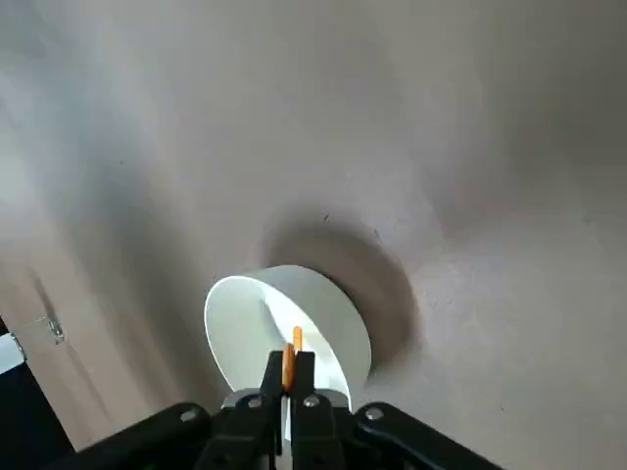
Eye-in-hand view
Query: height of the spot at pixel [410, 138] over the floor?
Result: Measured up from the floor, the spot at pixel [410, 138] is at 0.0 inches.
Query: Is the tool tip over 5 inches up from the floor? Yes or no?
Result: no
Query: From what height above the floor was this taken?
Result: The lens's height over the floor is 6.7 inches.
